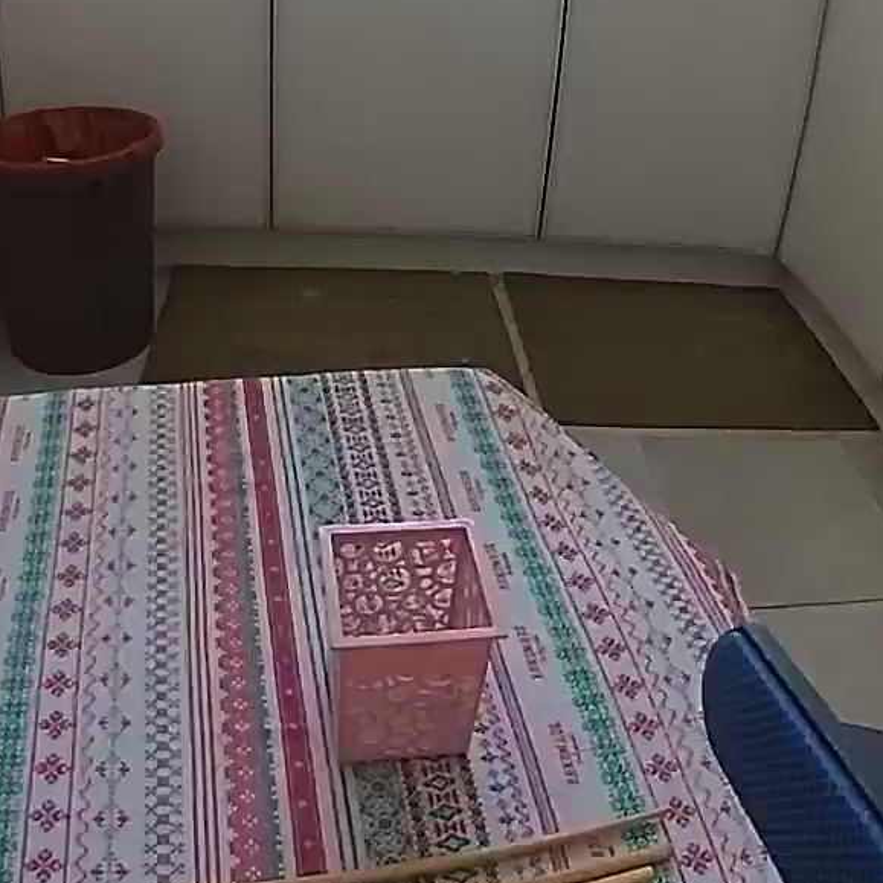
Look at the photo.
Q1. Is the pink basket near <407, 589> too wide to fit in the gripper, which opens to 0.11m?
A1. nope

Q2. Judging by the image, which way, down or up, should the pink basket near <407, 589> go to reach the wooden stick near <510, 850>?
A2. down

